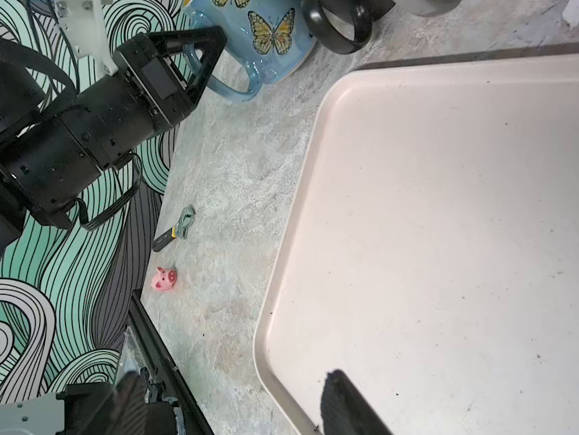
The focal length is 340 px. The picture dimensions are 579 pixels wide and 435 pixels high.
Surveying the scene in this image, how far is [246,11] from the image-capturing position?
0.287 m

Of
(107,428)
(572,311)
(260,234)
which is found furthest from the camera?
(260,234)

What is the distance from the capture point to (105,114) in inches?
9.25

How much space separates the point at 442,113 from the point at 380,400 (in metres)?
0.178

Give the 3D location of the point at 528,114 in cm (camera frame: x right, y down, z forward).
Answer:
(12.5, -5.3, 20.8)

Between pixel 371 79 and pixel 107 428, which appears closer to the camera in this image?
pixel 107 428

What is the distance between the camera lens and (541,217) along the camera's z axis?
19.9 centimetres

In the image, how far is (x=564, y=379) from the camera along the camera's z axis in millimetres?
185

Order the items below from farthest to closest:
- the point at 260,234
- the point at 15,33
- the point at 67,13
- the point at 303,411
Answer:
the point at 15,33 > the point at 260,234 > the point at 303,411 > the point at 67,13

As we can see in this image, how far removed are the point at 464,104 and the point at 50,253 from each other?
65.5cm

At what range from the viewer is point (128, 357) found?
0.619 m

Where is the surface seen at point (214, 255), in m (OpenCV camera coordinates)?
(-0.097, 0.044, 0.429)

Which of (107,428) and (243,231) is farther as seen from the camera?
(243,231)

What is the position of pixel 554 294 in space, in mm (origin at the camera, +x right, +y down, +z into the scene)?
(122, 33, 191)

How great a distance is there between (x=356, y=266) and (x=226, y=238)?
7.42 inches

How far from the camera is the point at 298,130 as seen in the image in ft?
1.127

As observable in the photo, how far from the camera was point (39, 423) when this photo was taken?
32.0 cm

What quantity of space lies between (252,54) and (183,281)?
12.28 inches

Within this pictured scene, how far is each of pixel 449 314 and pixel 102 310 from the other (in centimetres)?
65.9

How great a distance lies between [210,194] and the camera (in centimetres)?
45.9

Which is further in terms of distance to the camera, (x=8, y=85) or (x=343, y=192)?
(x=343, y=192)

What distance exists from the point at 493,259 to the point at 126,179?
60.6 cm

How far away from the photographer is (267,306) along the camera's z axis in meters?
0.330
